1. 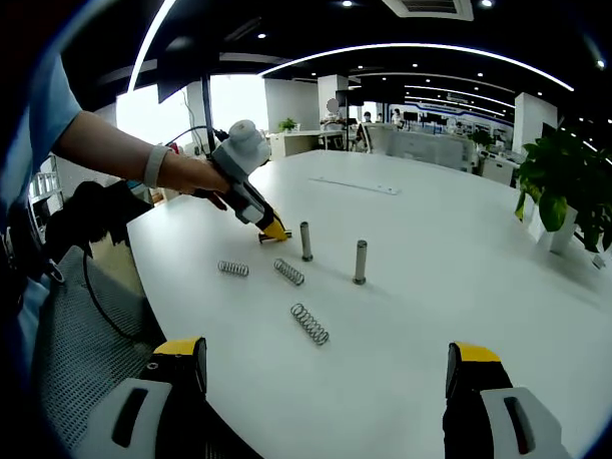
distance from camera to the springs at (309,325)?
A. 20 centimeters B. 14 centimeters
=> A. 20 centimeters
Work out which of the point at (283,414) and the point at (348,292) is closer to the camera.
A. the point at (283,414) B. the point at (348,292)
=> A. the point at (283,414)
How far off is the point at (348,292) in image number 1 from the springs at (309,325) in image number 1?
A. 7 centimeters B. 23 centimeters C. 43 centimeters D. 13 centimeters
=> A. 7 centimeters
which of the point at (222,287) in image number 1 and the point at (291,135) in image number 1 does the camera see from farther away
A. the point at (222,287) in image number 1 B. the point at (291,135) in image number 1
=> B. the point at (291,135) in image number 1
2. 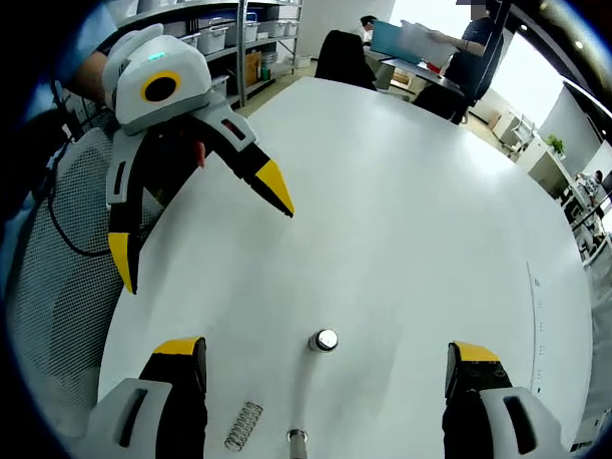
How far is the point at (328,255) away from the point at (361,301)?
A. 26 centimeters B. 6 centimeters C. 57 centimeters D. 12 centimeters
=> B. 6 centimeters
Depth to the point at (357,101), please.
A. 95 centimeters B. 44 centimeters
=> B. 44 centimeters
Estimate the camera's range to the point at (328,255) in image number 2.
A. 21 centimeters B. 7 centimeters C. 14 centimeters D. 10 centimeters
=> A. 21 centimeters
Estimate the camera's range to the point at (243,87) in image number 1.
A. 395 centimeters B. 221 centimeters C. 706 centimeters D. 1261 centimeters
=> A. 395 centimeters
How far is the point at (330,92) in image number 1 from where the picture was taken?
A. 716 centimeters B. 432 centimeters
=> B. 432 centimeters
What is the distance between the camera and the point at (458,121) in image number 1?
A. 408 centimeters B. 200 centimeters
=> A. 408 centimeters
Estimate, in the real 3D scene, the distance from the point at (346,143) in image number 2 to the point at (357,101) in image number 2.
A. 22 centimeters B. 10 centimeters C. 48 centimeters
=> A. 22 centimeters
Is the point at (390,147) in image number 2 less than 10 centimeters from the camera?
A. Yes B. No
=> B. No
